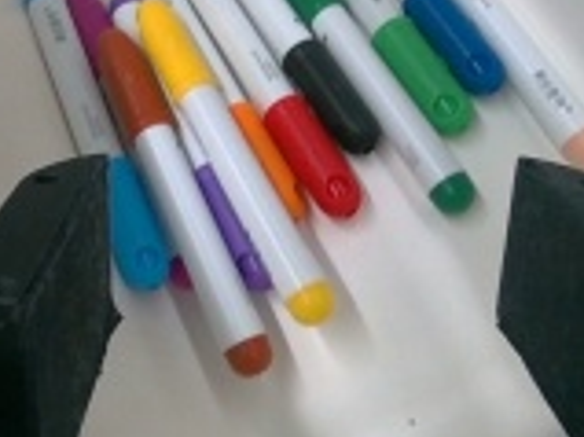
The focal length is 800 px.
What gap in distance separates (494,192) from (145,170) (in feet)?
0.391

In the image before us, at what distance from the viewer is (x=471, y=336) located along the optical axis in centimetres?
26.2

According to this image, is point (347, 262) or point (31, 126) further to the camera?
point (347, 262)

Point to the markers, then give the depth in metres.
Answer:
[280, 82], 0.281 metres

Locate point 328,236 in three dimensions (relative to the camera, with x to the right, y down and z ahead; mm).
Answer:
(12, 6, 278)

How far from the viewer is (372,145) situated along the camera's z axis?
27.6 cm

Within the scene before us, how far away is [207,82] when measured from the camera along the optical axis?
0.279 meters

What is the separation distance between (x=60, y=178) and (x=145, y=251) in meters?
0.168

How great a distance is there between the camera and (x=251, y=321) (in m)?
0.254

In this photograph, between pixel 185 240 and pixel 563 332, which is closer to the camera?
pixel 563 332

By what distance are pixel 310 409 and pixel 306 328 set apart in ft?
0.084

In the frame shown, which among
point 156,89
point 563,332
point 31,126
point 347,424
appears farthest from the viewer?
point 156,89

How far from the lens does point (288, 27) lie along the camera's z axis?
28.8cm

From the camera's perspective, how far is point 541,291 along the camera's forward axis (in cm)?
9.6

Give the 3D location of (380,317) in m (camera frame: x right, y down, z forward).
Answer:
(0.028, 0.032, 0.268)

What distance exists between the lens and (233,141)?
272 mm

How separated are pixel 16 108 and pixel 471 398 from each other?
0.164m

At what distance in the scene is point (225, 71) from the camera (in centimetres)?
28.9
